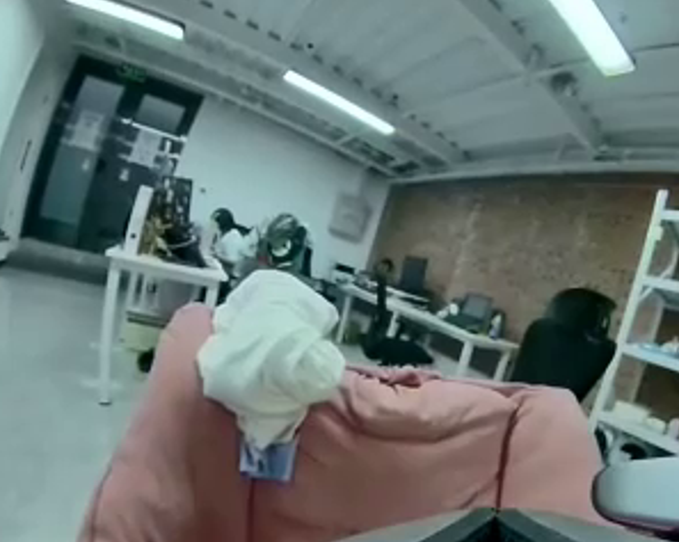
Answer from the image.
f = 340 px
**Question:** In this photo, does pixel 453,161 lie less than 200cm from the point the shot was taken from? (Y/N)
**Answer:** N.

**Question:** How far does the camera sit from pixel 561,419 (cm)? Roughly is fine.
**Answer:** 43cm or so.

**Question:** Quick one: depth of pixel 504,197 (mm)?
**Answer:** About 3502mm from the camera.

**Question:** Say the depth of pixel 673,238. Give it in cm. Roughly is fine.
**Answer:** It's 161cm away.

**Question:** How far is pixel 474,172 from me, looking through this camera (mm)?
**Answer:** Approximately 3918mm.

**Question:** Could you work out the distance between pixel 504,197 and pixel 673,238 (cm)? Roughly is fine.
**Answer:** I get 201cm.

